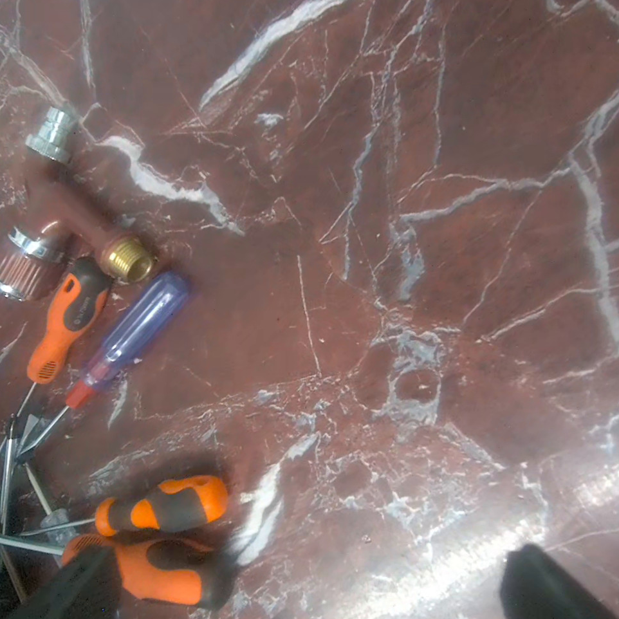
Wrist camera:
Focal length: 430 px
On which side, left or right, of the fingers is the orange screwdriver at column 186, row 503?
Left

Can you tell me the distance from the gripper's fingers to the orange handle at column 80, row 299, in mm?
~214 millimeters

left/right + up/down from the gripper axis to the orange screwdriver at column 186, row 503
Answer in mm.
Left by 65 millimeters, down by 96 millimeters

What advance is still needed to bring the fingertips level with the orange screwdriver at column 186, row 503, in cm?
~10.2 centimeters

